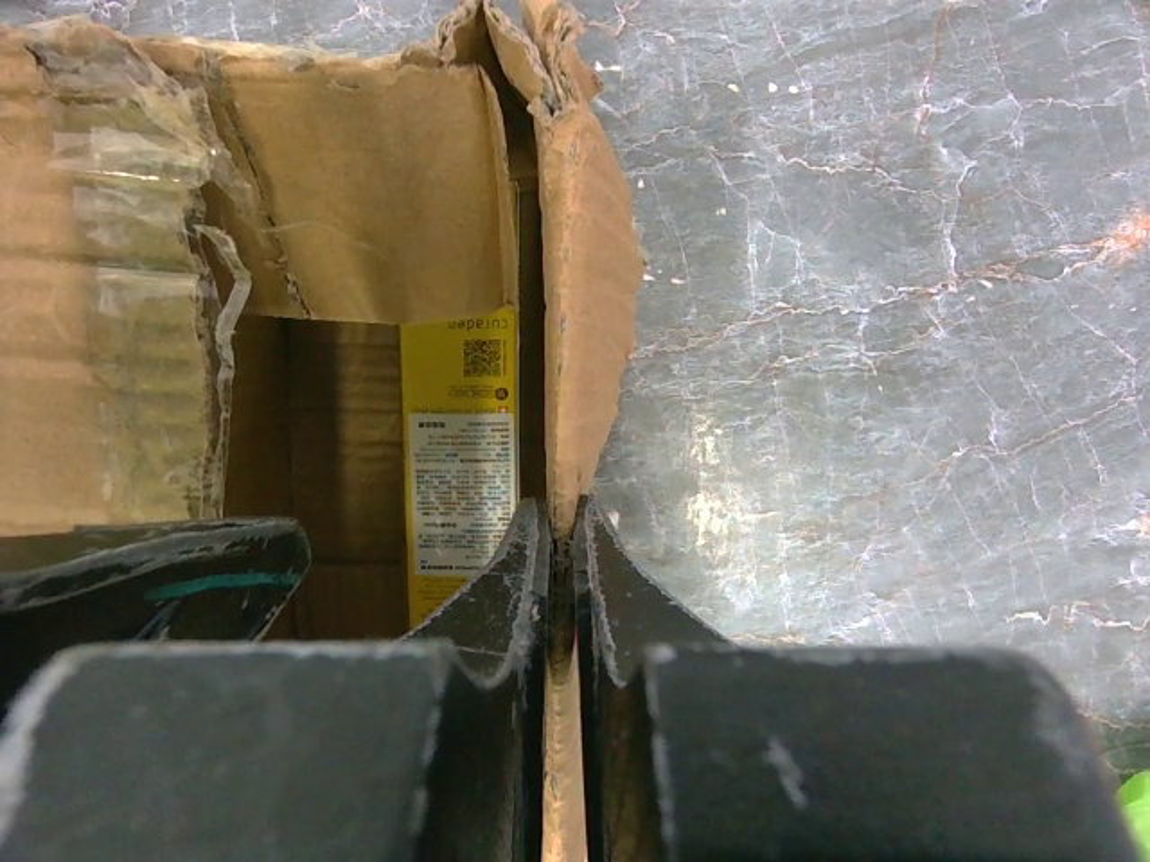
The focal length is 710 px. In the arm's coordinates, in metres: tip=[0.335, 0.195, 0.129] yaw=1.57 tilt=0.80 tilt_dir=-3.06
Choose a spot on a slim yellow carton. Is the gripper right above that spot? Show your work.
Slim yellow carton: at (459, 467)
Going straight down, the gripper lands at: (561, 517)
Gap right in the picture: about -0.038 m
Gap up in the picture: about 0.001 m
Picture right, in the arm's axes = (cos(yaw), sin(yaw)) = (cos(1.57), sin(1.57)) = (0.001, 1.000)
Picture up, in the arm's axes = (-sin(yaw), cos(yaw)) = (-1.000, 0.001)
Move = gap right * picture right + gap up * picture up = -0.038 * (0.001, 1.000) + 0.001 * (-1.000, 0.001) = (-0.001, -0.038) m
New position = tip + move = (0.335, 0.195) + (-0.001, -0.038) = (0.334, 0.157) m
Distance to move = sqrt((-0.001)^2 + (-0.038)^2) = 0.038 m
Lined up (within 0.02 m)? 0.038 >= 0.02, so no
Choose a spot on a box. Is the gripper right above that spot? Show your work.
Box: at (360, 198)
Going straight down, the gripper lands at: (561, 517)
Gap right in the picture: about -0.038 m
Gap up in the picture: about 0.065 m
Picture right, in the arm's axes = (cos(yaw), sin(yaw)) = (cos(1.57), sin(1.57)) = (0.001, 1.000)
Picture up, in the arm's axes = (-sin(yaw), cos(yaw)) = (-1.000, 0.001)
Move = gap right * picture right + gap up * picture up = -0.038 * (0.001, 1.000) + 0.065 * (-1.000, 0.001) = (-0.065, -0.038) m
New position = tip + move = (0.335, 0.195) + (-0.065, -0.038) = (0.270, 0.157) m
Distance to move = sqrt((-0.065)^2 + (-0.038)^2) = 0.075 m
Lined up (within 0.02 m)? 0.075 >= 0.02, so no
